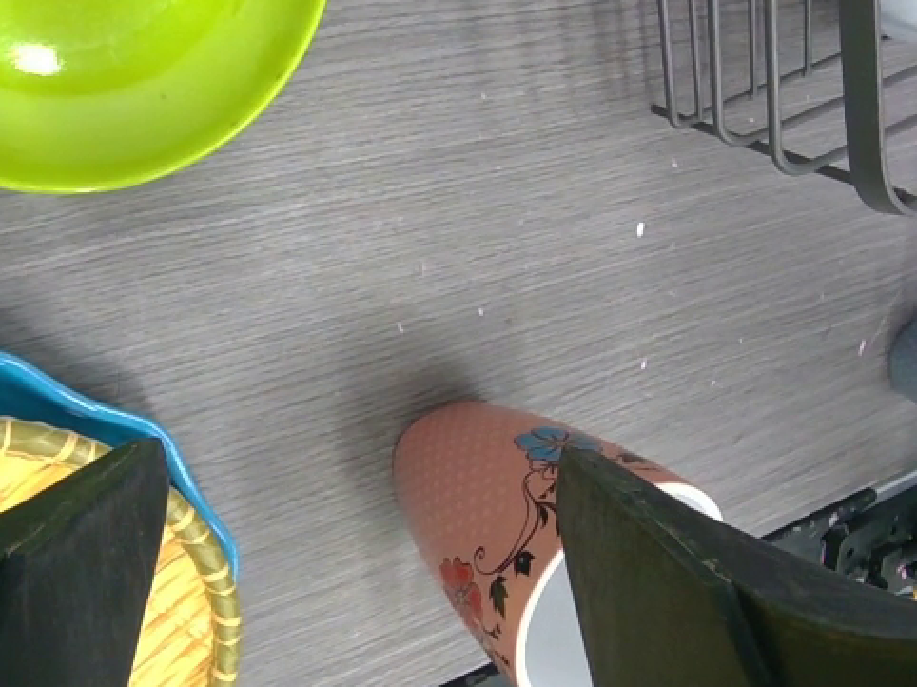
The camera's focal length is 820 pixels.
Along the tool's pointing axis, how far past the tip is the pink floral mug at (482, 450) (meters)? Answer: 0.067m
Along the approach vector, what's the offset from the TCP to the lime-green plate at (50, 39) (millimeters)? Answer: 120mm
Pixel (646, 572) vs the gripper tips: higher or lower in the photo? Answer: lower
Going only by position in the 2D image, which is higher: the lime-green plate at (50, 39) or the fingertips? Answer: the lime-green plate at (50, 39)
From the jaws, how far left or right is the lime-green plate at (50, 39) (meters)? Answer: left by 0.081m
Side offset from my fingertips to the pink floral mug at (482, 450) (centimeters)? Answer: right by 3.9cm
